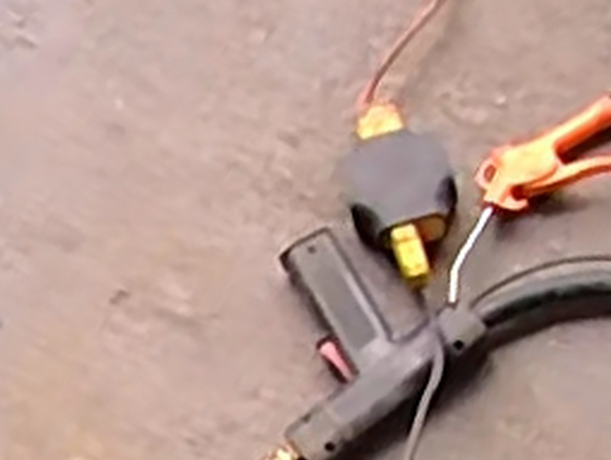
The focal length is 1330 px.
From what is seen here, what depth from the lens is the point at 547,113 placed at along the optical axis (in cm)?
109.9

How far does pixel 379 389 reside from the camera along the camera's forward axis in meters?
0.962

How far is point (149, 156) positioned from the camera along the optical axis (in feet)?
3.732

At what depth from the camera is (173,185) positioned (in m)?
1.114

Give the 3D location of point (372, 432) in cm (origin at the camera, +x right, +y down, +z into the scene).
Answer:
(4.8, 14.7, 95.9)

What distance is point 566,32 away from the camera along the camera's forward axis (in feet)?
3.705

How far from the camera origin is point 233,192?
3.614ft

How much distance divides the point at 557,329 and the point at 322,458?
0.662 feet

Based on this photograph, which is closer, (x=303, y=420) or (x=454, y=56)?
(x=303, y=420)

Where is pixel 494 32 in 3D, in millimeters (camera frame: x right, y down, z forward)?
(162, -169, 1139)

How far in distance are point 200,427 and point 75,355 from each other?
0.124m

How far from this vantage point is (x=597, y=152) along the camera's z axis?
104.9 cm

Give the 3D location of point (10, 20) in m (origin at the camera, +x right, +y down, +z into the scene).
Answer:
(-0.266, -0.189, 1.251)

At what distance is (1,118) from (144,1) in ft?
0.564

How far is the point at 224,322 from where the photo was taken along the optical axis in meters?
1.048

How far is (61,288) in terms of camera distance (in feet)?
3.573

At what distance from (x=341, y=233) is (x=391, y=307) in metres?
0.077

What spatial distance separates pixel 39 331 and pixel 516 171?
400mm

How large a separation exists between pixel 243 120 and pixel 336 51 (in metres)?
0.102

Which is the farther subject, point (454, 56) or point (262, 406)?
point (454, 56)
